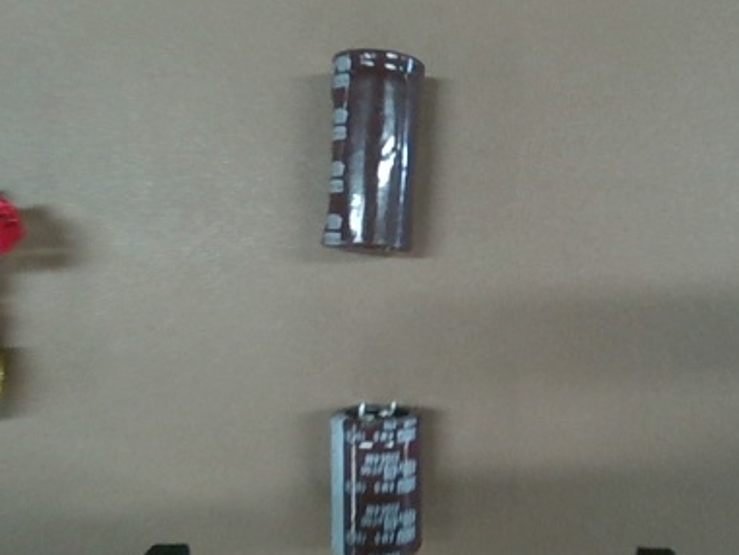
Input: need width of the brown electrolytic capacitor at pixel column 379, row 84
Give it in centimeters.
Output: That'd be about 2.5cm.
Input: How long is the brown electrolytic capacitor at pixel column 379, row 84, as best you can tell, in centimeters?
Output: It measures roughly 6.1cm.
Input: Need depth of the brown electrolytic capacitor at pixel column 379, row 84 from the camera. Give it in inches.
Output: 9.0in.
